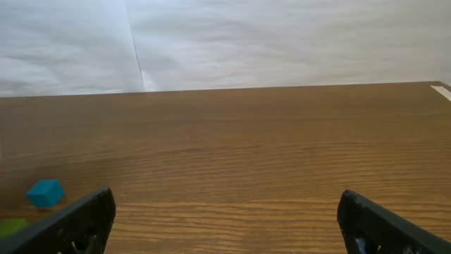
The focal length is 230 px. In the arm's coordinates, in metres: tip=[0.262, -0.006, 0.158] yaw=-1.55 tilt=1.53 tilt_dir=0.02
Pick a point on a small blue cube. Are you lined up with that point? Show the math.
Small blue cube: at (46, 192)
Spot straight below the gripper: below the picture
Error right in the picture ≈ -0.251 m
Error up in the picture ≈ 0.147 m
Picture right, in the arm's axes = (cos(yaw), sin(yaw)) = (cos(-1.55), sin(-1.55)) = (0.021, -1.000)
Picture up, in the arm's axes = (-sin(yaw), cos(yaw)) = (1.000, 0.021)
Move = error right * picture right + error up * picture up = -0.251 * (0.021, -1.000) + 0.147 * (1.000, 0.021) = (0.142, 0.254) m
New position = tip + move = (0.262, -0.006) + (0.142, 0.254) = (0.404, 0.248) m
Length of the move = sqrt(0.142^2 + 0.254^2) = 0.291 m
Lined up (within 0.02 m)? 0.291 >= 0.02, so no
